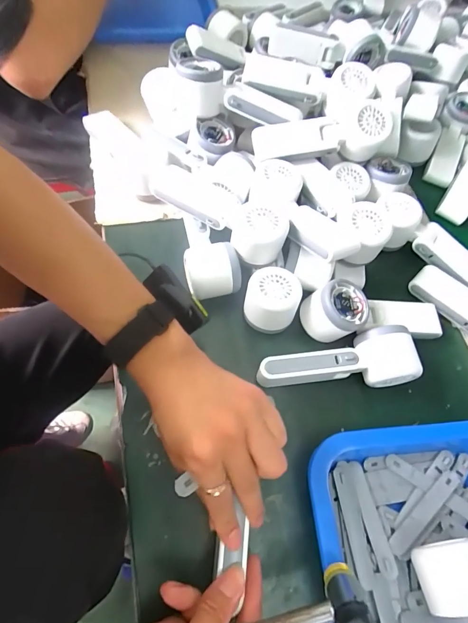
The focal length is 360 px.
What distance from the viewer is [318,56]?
524 mm

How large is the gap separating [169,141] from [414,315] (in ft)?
1.262

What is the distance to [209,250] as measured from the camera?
407 millimetres

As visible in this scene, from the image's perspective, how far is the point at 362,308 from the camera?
0.388 metres

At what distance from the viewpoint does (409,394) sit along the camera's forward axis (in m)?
0.401

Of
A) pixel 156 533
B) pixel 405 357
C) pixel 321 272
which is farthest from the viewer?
pixel 321 272

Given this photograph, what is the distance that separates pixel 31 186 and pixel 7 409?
33.7cm

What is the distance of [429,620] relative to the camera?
296mm

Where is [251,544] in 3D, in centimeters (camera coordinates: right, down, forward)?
(1.6, 20.5, 31.7)

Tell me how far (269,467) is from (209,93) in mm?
437

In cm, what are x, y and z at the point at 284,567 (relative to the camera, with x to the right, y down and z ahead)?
(4.4, 22.5, 31.5)

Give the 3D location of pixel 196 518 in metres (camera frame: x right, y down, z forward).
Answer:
(-0.034, 0.185, 0.320)

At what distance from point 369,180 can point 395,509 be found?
37.9cm

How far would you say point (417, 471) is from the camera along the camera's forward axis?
0.350 meters

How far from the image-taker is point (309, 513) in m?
0.343

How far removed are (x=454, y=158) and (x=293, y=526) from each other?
0.561 m

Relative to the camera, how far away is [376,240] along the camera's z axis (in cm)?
38.5

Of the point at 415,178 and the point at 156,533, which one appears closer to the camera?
the point at 156,533

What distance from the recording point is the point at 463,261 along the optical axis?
452mm

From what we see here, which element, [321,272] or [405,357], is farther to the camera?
[321,272]

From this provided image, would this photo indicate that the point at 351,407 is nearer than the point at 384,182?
Yes

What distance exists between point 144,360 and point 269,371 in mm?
126

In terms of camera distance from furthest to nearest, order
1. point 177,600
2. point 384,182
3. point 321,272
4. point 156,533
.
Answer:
point 384,182
point 321,272
point 156,533
point 177,600
